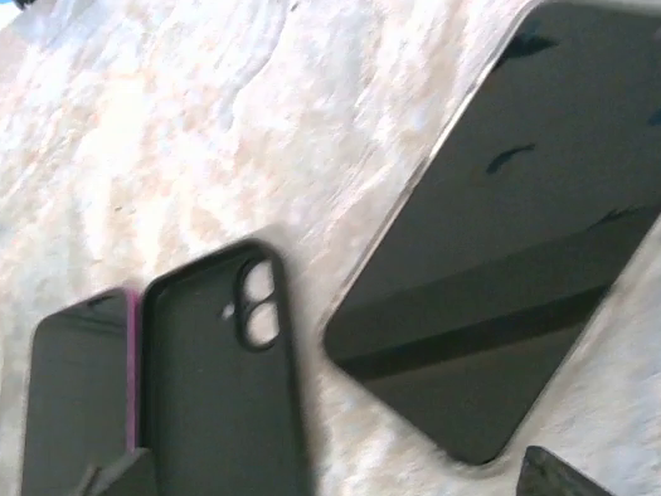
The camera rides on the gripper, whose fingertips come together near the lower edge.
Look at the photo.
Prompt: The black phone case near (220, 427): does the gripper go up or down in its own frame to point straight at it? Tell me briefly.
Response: You'd move down.

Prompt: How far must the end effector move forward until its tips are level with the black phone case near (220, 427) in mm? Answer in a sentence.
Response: For the fingertips to be even with the black phone case near (220, 427), the arm must advance 74 mm.

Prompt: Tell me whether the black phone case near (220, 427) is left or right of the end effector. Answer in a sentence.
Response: To reach the black phone case near (220, 427), the hand has to go left.

